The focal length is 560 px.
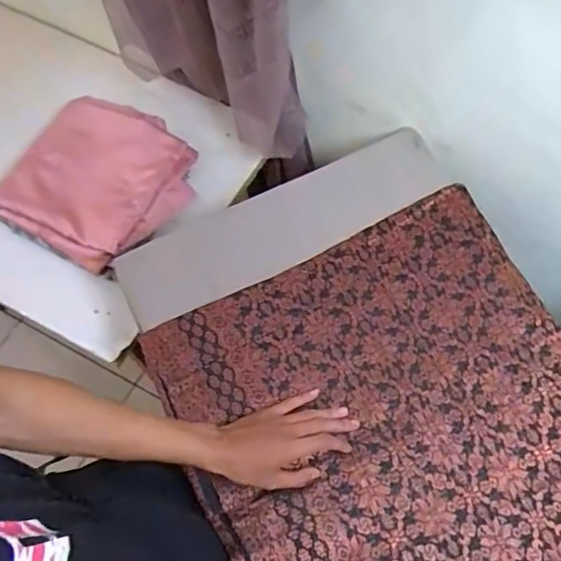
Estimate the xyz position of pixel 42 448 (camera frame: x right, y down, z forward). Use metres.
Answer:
(-0.197, 0.140, 0.465)

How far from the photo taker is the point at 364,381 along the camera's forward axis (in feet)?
2.184

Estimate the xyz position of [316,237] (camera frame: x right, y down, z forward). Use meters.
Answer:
(0.055, -0.062, 0.853)

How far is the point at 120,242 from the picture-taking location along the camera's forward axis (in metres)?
0.853

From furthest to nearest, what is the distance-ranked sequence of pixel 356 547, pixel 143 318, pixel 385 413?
pixel 143 318 > pixel 385 413 > pixel 356 547

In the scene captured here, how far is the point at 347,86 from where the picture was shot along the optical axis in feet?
2.688

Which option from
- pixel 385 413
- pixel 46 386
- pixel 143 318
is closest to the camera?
pixel 46 386

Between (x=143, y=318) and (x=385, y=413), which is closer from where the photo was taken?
(x=385, y=413)

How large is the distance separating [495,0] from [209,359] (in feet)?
1.682

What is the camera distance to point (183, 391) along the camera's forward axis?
26.09 inches

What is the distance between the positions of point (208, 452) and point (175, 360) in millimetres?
148

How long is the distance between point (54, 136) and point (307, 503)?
2.288 feet

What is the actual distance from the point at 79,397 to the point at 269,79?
535mm

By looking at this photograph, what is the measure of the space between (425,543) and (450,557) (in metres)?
0.029

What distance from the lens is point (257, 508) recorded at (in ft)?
1.983

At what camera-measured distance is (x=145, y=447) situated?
524 mm

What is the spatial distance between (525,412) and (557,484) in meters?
0.088

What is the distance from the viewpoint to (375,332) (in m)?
0.695

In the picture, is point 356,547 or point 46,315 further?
point 46,315

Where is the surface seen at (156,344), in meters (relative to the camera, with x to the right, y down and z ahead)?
(-0.152, 0.080, 0.693)

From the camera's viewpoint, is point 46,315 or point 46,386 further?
point 46,315

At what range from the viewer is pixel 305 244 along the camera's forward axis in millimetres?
855

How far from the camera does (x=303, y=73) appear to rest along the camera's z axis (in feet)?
2.659
